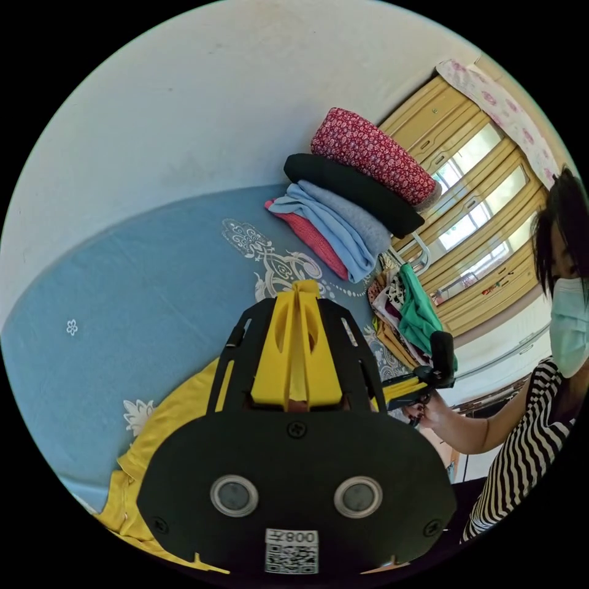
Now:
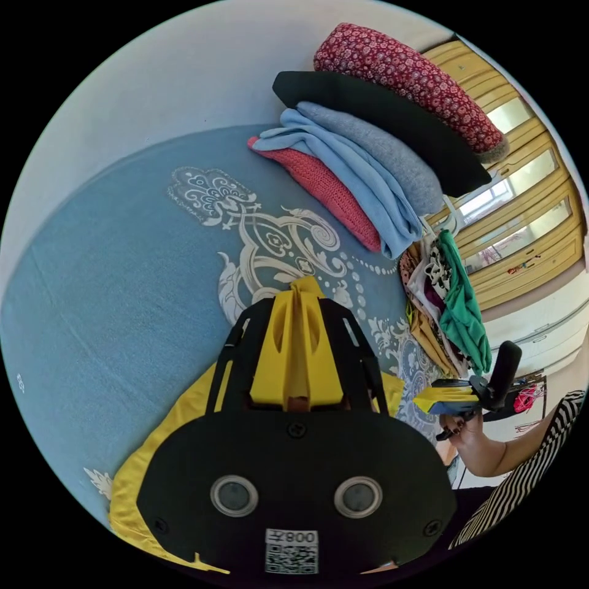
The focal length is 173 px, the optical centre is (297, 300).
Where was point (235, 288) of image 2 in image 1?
[263, 292]
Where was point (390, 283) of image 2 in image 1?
[359, 302]
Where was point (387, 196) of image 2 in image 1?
[351, 244]
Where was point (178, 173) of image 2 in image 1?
[226, 222]
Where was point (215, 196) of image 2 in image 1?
[249, 241]
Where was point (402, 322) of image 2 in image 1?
[369, 328]
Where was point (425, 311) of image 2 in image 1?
[387, 321]
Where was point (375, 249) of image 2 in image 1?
[345, 278]
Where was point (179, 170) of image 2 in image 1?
[226, 220]
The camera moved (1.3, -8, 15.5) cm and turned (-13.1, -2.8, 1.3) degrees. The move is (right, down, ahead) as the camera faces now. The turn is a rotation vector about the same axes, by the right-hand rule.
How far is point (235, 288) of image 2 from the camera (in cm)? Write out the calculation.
In image 1: (263, 292)
Lens distortion: small
Corrected for the turn = (263, 292) rotated by (13.1, 2.8, -1.3) degrees = (270, 252)
Shift in y = 252 − 288 = -36 px
Pixels from centre = 252 − 300 = -48 px
Depth = (focal length × move down − pixels from centre × move ahead) / shift = (173 × (-8) − (-48) × 15.5) / (-36) = (-1384 − (-744)) / (-36) = -640 / (-36) = 17.8 cm
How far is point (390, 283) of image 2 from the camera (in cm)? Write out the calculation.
In image 1: (359, 302)
Lens distortion: too large to triangulate
Depth by eye ≈ 35.6 cm
